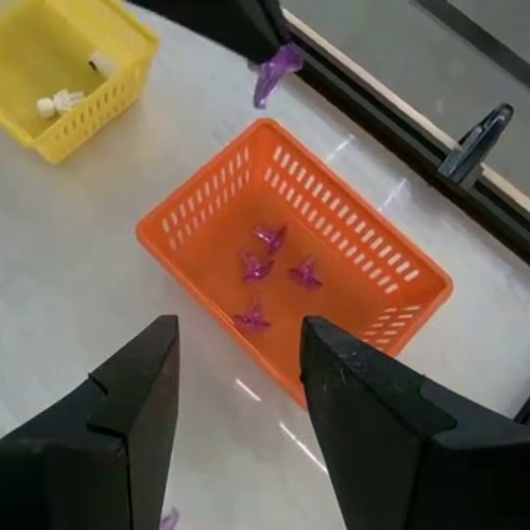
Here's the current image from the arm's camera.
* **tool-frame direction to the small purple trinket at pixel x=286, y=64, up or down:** up
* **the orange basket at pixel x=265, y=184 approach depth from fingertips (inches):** 9
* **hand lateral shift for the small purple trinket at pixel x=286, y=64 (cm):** right: 2
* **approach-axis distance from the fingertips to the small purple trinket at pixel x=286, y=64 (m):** 0.09
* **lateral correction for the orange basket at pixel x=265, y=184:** right
